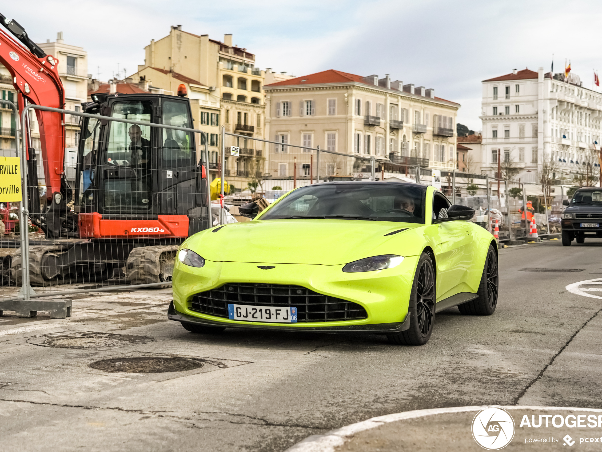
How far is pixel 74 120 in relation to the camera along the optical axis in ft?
37.1

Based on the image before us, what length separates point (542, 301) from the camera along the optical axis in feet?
33.2

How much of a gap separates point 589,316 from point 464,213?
2.23m

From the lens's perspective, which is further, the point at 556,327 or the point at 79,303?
the point at 79,303

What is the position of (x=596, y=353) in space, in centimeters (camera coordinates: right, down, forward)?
(229, 99, 632)

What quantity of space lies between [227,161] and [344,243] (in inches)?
348

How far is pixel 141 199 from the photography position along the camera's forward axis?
12266 mm

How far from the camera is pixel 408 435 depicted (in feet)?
12.5

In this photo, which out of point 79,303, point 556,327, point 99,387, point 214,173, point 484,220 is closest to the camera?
point 99,387

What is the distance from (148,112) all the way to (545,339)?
8.20 m

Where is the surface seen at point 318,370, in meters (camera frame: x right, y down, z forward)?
(0.11, 0.95, 5.38)

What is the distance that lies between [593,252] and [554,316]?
14.4 metres

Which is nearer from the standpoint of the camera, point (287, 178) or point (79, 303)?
point (79, 303)

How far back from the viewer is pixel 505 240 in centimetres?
2548

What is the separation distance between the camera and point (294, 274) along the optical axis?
5941 millimetres

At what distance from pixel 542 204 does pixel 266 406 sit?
31.0 m

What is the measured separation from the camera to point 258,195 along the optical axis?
2121cm

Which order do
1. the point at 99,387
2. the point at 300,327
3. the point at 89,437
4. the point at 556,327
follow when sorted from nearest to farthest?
the point at 89,437
the point at 99,387
the point at 300,327
the point at 556,327

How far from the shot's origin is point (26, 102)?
1390 centimetres

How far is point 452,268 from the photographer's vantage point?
7.43m

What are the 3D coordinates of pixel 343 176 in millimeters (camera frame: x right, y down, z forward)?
(978, -1145, 18792)

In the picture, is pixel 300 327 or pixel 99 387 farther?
pixel 300 327

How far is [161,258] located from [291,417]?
820 centimetres
